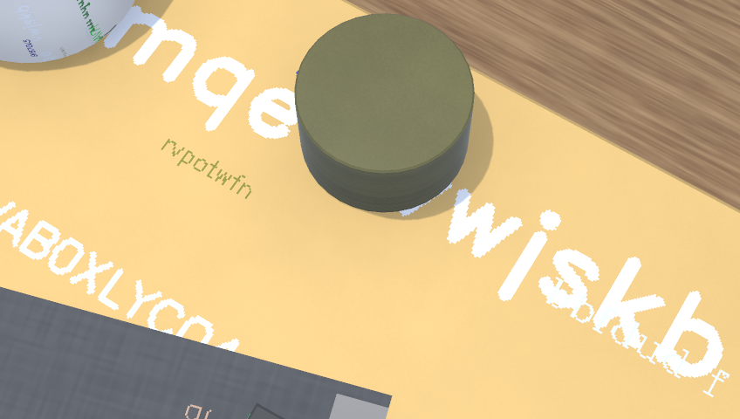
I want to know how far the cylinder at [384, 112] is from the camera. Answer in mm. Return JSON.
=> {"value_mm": 409}
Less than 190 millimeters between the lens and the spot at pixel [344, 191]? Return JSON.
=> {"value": false}
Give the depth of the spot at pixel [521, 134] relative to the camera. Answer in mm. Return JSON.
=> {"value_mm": 443}
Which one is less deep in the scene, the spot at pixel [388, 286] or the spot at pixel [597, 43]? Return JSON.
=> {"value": "spot at pixel [388, 286]"}
